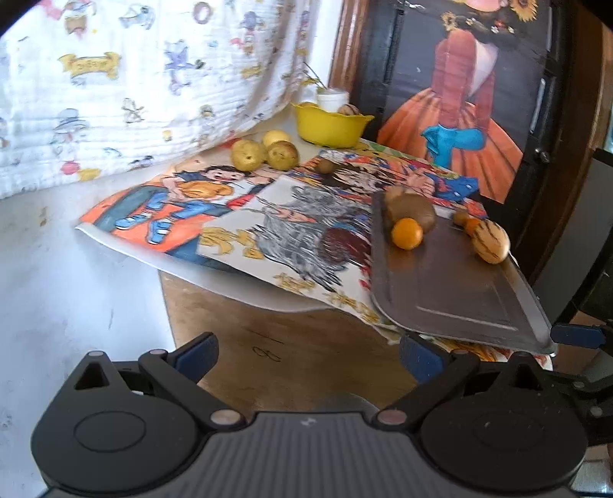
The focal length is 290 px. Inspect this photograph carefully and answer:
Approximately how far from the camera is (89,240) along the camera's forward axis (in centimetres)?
26.4

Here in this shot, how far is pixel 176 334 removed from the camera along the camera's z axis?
504 millimetres

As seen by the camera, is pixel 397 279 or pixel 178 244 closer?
pixel 178 244

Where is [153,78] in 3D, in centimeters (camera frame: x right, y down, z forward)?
(-17.4, -20.9, 23.2)

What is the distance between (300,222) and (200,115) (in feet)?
0.702

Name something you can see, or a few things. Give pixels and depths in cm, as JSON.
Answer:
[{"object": "yellow bowl", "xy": [330, 126], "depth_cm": 62.1}, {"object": "comic-print sheet", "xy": [237, 214], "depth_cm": 30.0}]

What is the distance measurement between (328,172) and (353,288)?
0.332 m

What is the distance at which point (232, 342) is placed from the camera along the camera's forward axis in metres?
0.452

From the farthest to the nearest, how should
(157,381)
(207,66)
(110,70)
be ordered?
(207,66), (110,70), (157,381)

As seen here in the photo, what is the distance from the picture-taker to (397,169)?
0.572 m

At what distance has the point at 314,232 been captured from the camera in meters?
0.289

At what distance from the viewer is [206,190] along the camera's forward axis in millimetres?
347

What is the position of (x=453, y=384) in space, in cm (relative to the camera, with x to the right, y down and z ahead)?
(4.1, 3.4, 6.9)

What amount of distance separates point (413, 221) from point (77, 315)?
1.388 feet

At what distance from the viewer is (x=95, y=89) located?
0.566 ft

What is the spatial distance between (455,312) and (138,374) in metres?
0.244

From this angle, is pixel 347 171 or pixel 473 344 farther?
pixel 347 171

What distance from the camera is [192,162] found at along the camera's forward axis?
0.409 metres
